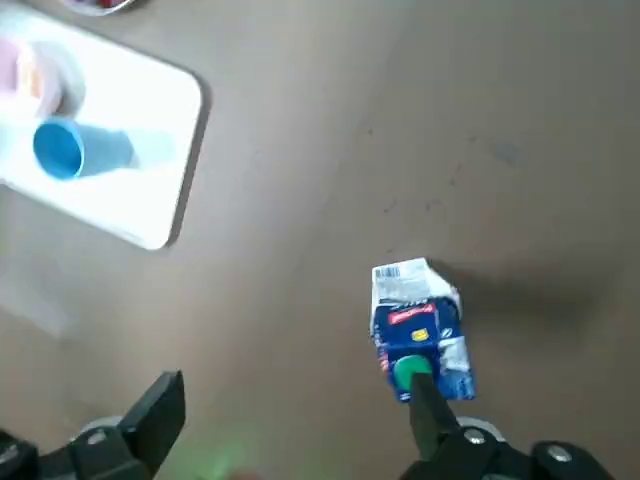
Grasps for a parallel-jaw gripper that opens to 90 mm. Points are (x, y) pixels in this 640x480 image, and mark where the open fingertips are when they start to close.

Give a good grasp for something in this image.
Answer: [[71, 114], [83, 185]]

